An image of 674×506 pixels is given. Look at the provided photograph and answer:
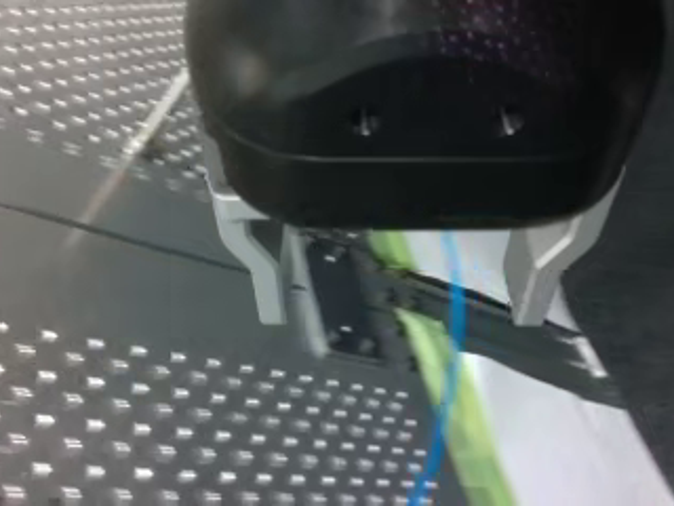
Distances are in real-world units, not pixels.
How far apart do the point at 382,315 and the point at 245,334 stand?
5.03 inches

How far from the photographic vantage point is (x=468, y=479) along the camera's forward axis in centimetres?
39.7

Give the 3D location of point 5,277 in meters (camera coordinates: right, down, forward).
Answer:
(-0.141, 0.010, 0.278)

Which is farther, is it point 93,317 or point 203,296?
point 203,296

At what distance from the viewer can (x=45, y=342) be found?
0.270 metres

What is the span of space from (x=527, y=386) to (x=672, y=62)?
1.664ft

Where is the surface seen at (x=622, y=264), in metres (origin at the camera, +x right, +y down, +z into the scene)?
(0.322, 0.013, 0.716)

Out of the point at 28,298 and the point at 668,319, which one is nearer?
the point at 28,298

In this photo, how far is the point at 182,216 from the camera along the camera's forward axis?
1.242ft

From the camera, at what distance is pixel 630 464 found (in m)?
0.569

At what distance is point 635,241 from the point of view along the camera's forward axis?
720mm

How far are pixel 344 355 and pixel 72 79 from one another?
235mm

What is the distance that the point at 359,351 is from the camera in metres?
0.399

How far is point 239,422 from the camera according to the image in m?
0.308

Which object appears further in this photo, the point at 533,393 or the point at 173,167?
the point at 533,393

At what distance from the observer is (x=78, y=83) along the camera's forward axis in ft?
1.298

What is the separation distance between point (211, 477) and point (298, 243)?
0.186 m

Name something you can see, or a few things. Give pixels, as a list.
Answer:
- blue cable [458,317]
